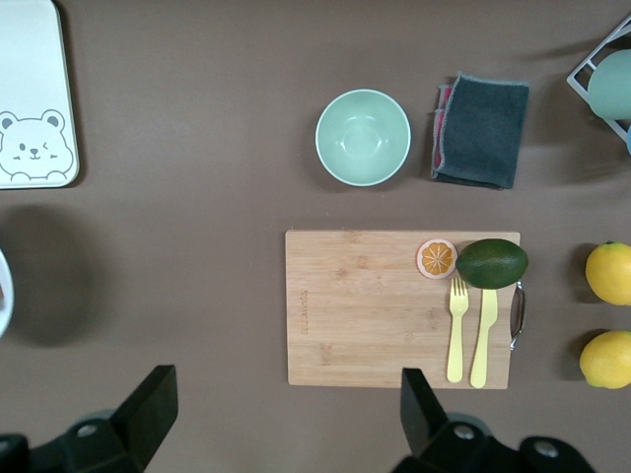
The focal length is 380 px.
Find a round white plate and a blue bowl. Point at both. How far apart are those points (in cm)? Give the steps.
Round white plate: at (5, 275), depth: about 54.0 cm
Blue bowl: at (362, 132), depth: about 52.7 cm
Gap across the image: about 54.6 cm
Depth gap = 54.0 - 52.7 = 1.3 cm
Total distance = sqrt(gap across the image^2 + depth gap^2) = sqrt(54.6^2 + 1.3^2) = 54.6 cm
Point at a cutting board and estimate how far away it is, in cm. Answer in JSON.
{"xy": [367, 317], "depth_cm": 56.5}
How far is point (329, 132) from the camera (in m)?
0.513
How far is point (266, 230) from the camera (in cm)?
56.6
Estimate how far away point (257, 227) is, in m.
0.567
